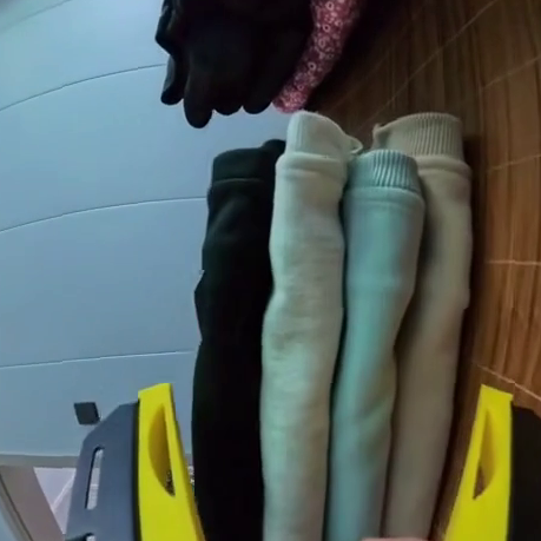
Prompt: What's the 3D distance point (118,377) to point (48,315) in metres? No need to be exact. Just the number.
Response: 0.4

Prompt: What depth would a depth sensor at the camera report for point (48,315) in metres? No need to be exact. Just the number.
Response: 1.2

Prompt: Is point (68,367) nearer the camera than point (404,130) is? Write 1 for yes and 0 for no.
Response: 0

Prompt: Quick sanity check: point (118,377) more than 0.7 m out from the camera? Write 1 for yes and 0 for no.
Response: 1

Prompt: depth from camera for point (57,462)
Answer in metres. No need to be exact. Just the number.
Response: 1.2

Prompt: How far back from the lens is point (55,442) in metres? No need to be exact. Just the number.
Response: 1.2

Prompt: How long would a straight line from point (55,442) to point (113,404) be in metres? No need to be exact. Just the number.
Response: 0.4

